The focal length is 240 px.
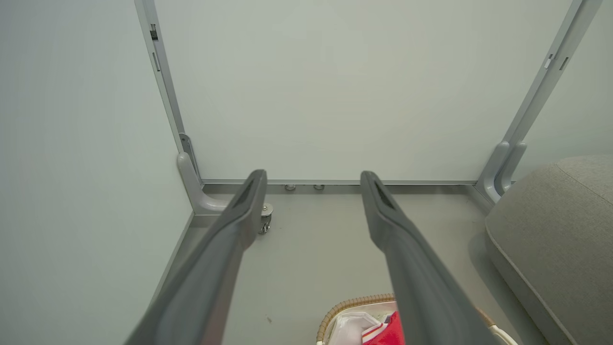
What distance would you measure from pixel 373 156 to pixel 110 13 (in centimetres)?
66.2

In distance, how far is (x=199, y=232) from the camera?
66.2 cm

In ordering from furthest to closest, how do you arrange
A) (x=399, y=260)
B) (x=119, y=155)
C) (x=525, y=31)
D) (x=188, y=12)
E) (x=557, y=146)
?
1. (x=557, y=146)
2. (x=525, y=31)
3. (x=188, y=12)
4. (x=119, y=155)
5. (x=399, y=260)

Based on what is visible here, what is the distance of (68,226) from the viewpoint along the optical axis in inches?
10.14

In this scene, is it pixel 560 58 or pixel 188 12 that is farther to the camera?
pixel 560 58

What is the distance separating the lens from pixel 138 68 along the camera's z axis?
14.84 inches

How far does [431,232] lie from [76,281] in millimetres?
800

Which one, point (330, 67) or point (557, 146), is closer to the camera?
point (330, 67)

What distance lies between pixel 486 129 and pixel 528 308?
18.80 inches

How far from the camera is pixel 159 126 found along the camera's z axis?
1.469ft

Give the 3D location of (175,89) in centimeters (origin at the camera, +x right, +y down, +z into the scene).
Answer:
(-32.5, -18.3, 56.4)

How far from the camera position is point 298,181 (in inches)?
29.78

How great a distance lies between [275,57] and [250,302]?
1.854ft

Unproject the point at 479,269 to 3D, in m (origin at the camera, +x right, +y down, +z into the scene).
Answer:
(0.459, 0.285, 0.605)

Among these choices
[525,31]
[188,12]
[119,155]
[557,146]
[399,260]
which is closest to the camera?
[399,260]

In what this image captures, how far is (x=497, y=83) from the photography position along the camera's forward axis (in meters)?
0.612

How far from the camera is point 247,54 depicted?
532mm

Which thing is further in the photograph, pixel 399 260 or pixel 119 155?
pixel 119 155

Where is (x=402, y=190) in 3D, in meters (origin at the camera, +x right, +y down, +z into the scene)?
(0.353, 0.101, 0.860)

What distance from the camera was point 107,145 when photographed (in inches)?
12.57

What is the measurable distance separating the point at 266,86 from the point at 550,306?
751mm

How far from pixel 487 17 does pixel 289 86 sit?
1.604 ft

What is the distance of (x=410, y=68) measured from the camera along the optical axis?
1.895 feet
